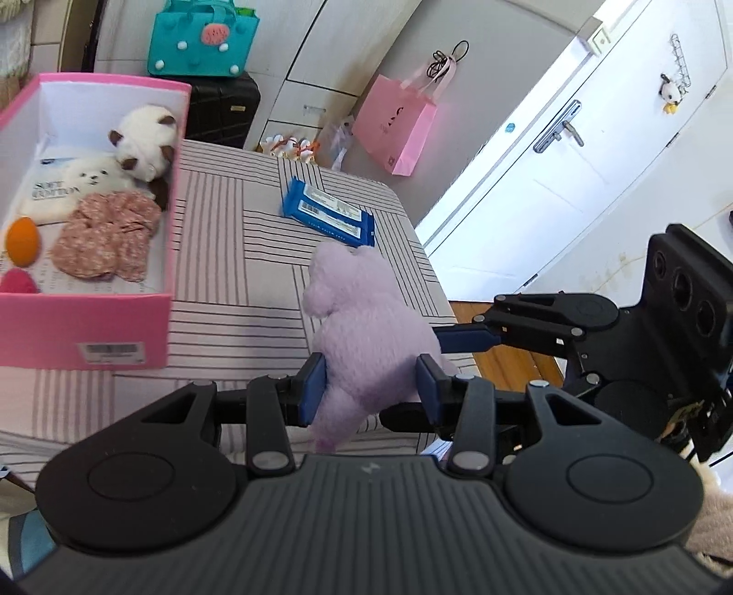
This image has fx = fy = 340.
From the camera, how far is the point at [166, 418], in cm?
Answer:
7.4 centimetres
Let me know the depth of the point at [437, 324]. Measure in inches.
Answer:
17.3 inches
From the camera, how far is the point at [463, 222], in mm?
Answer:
1113 millimetres
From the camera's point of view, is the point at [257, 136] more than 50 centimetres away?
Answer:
yes
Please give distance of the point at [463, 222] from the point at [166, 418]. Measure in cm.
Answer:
113.0 centimetres
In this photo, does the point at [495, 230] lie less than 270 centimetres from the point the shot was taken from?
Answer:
yes
